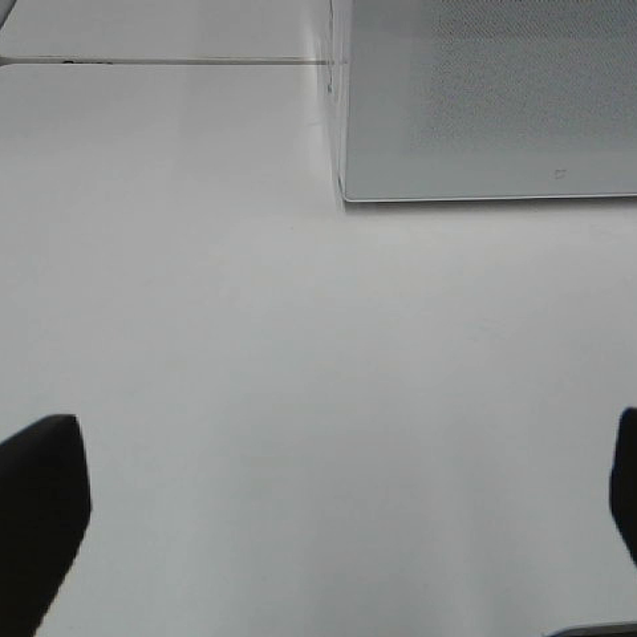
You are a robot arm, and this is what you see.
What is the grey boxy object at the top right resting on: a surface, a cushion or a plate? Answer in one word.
Surface
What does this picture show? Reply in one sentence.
A mostly bare, pale surface with a grey box-like object with a fine dotted pattern at the top right, and dark gripper fingers at the left and right edges.
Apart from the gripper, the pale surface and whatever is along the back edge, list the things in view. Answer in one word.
Box
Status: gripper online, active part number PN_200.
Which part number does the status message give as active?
The active part number is PN_200.
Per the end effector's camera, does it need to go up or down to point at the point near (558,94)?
up
